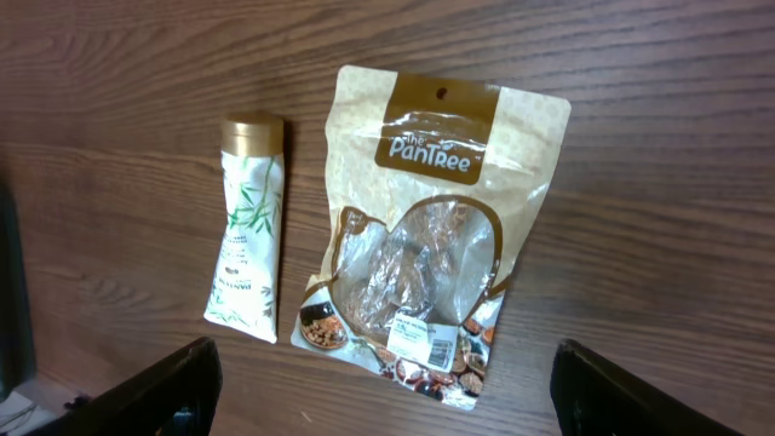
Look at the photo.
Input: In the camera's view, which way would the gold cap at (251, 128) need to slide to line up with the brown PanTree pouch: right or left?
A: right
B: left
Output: A
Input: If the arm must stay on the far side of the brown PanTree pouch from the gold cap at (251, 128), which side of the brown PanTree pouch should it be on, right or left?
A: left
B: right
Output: B
